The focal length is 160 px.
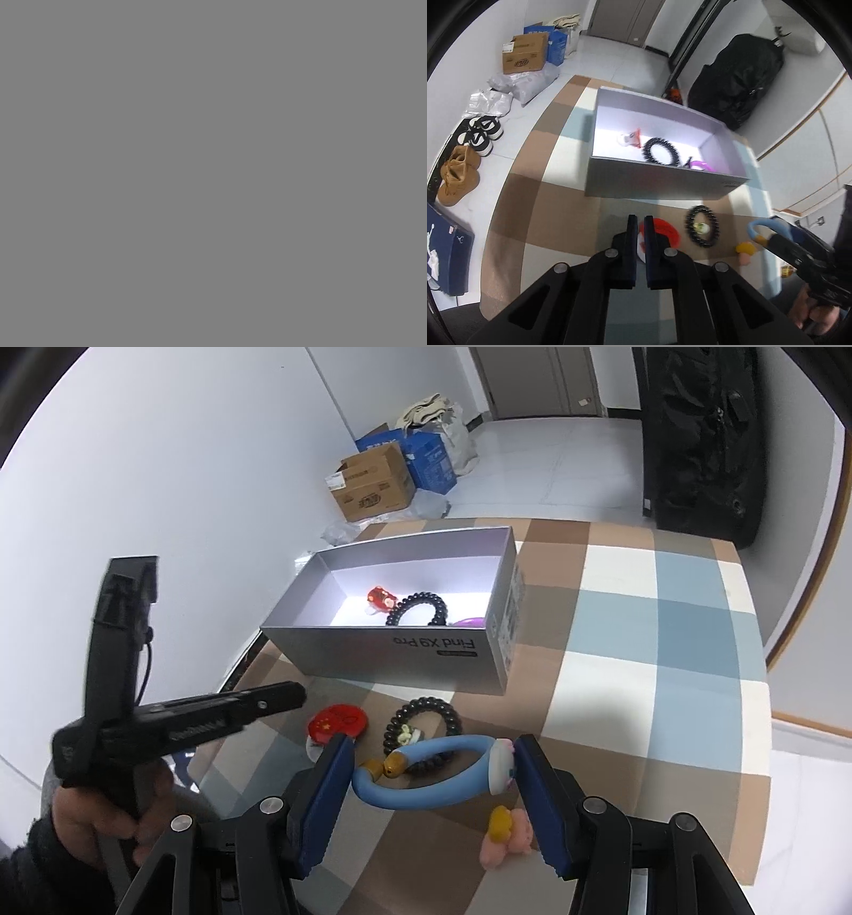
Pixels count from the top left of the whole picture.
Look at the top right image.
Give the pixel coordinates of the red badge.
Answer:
(661, 232)

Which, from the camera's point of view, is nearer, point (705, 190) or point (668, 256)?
point (668, 256)

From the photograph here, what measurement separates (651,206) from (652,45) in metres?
2.460

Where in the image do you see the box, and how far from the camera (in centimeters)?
(639, 183), 14.0 centimeters

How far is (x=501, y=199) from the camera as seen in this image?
0.380 ft

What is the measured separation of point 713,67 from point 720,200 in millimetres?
531

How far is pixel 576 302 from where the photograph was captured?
45 mm

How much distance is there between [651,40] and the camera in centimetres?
163.6

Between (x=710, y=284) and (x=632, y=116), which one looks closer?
(x=710, y=284)

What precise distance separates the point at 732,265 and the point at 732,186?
4.11 inches

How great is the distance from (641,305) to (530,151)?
192 millimetres

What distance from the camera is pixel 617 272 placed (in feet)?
0.222

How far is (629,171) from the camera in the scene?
0.122m

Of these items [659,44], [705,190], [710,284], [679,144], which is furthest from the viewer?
[659,44]

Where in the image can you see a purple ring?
(700,165)

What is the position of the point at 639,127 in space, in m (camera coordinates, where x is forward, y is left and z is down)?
(0.204, 0.000, -0.069)

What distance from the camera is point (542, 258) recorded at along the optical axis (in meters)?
0.110

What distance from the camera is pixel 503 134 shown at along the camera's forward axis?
54.9 cm

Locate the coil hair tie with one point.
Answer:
(703,229)

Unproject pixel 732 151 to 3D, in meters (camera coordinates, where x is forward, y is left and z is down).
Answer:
(0.192, -0.127, -0.041)

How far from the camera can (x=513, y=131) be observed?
1.898 feet
